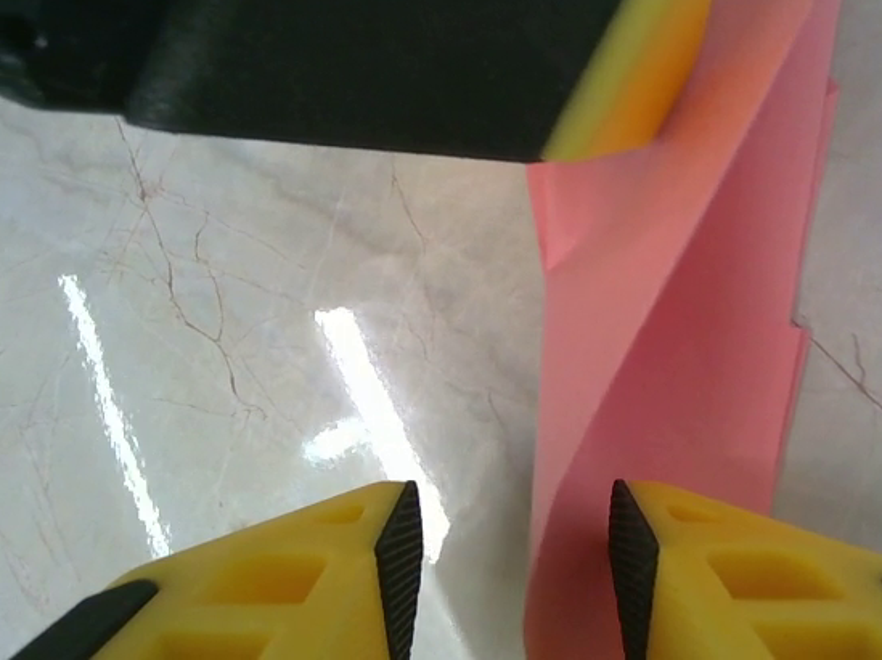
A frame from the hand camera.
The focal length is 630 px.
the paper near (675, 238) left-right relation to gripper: right
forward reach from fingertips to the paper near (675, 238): 0.029 m
